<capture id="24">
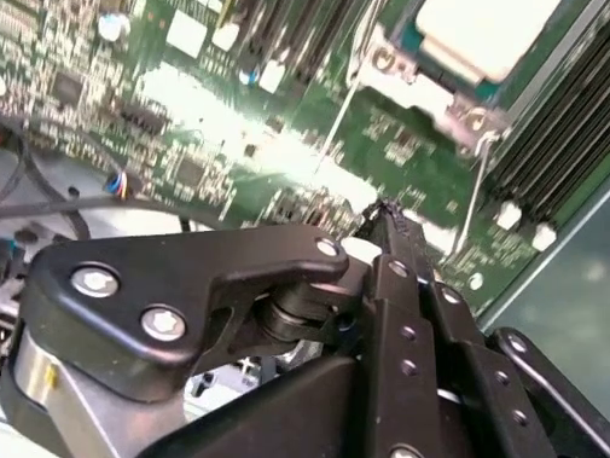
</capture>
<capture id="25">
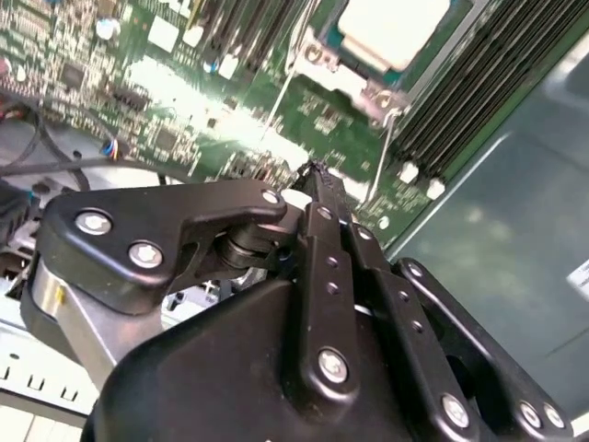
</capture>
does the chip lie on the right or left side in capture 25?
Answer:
left
